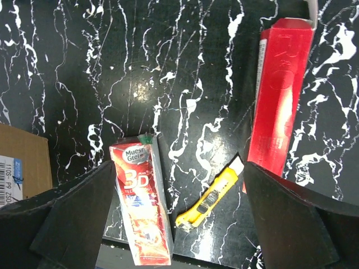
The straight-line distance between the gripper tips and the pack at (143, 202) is 0.182 metres.
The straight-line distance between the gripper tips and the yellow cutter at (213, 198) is 0.189 metres.
